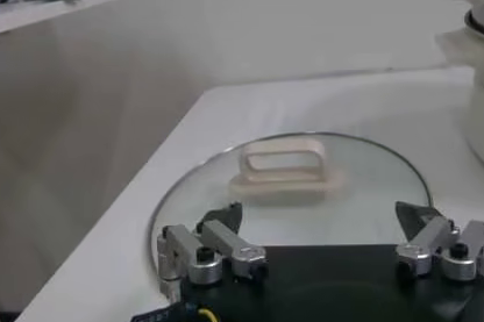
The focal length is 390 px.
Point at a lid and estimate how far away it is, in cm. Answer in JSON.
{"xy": [339, 212], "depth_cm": 38.0}
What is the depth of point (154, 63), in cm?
76.7
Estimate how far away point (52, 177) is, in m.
0.922
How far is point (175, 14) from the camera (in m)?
0.720
